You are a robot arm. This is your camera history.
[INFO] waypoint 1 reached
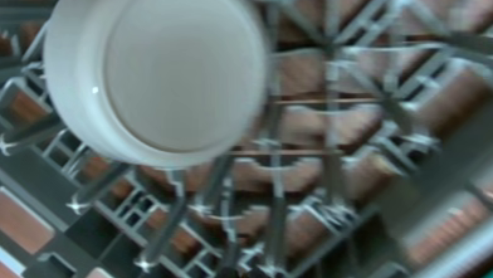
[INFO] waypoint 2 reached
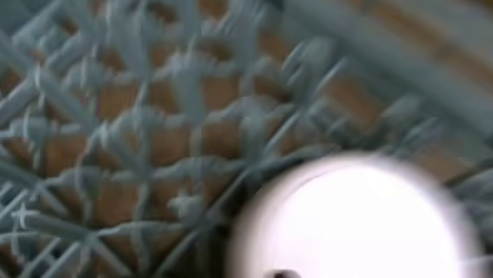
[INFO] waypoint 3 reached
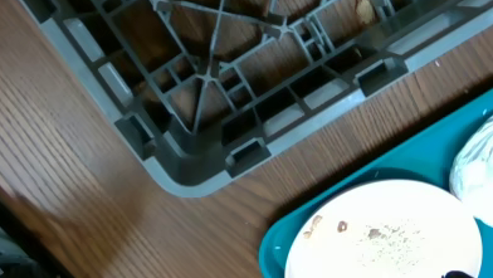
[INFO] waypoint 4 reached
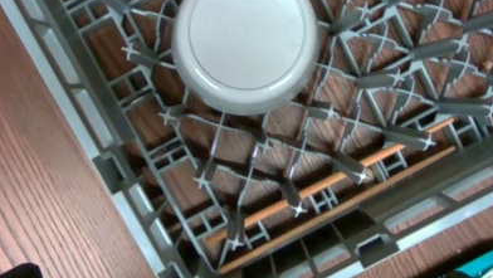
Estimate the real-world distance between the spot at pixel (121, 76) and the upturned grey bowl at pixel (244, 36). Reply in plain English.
The actual distance between the spot at pixel (121, 76) and the upturned grey bowl at pixel (244, 36) is close to 139 mm.
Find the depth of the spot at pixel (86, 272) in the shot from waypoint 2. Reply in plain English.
From the lens, the spot at pixel (86, 272) in the shot from waypoint 2 is about 258 mm away.
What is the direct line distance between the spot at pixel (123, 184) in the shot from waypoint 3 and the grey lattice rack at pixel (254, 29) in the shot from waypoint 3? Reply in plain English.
The straight-line distance between the spot at pixel (123, 184) in the shot from waypoint 3 and the grey lattice rack at pixel (254, 29) in the shot from waypoint 3 is 176 mm.
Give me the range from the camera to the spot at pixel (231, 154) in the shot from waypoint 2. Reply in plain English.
The scene depth at the spot at pixel (231, 154) in the shot from waypoint 2 is 277 mm.
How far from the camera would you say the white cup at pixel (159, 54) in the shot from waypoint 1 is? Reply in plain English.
The camera sees the white cup at pixel (159, 54) in the shot from waypoint 1 at a depth of 193 mm.
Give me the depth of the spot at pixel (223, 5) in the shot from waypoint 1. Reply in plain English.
The distance between the lens and the spot at pixel (223, 5) in the shot from waypoint 1 is 200 mm.
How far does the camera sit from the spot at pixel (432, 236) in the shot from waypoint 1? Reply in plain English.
The photo places the spot at pixel (432, 236) in the shot from waypoint 1 at a depth of 221 mm.
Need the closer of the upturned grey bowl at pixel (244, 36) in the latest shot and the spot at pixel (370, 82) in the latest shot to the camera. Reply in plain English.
Looking at the upturned grey bowl at pixel (244, 36) in the latest shot and the spot at pixel (370, 82) in the latest shot, what sits nearer the lens is the upturned grey bowl at pixel (244, 36) in the latest shot.
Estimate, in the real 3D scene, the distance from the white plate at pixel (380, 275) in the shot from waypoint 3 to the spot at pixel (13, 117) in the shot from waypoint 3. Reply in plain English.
Between the white plate at pixel (380, 275) in the shot from waypoint 3 and the spot at pixel (13, 117) in the shot from waypoint 3, the distance is 365 mm.
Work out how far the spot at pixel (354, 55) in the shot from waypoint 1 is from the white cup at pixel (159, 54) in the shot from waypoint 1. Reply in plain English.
Taking depth into account, the spot at pixel (354, 55) in the shot from waypoint 1 and the white cup at pixel (159, 54) in the shot from waypoint 1 are 132 mm apart.
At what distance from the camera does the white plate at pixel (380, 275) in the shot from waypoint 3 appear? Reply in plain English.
Along the camera's viewing axis, the white plate at pixel (380, 275) in the shot from waypoint 3 is 401 mm out.
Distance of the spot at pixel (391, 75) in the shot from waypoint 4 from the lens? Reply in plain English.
The spot at pixel (391, 75) in the shot from waypoint 4 lies at roughly 348 mm from the camera.
